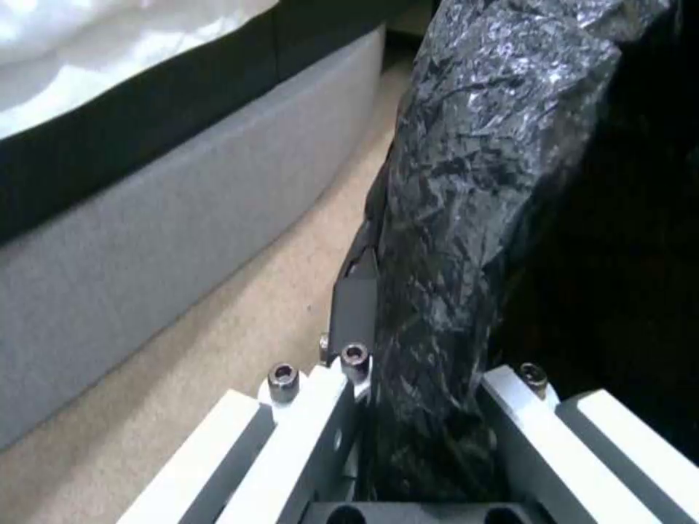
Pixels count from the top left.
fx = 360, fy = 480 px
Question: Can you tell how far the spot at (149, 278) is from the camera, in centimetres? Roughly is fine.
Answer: 46

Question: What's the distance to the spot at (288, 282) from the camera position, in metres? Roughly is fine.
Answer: 0.58

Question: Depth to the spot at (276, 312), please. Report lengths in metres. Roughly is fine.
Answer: 0.54

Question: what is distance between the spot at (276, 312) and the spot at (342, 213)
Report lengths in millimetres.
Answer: 232

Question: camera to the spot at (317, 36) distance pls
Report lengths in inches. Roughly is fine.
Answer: 25

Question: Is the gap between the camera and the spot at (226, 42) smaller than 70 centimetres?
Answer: yep

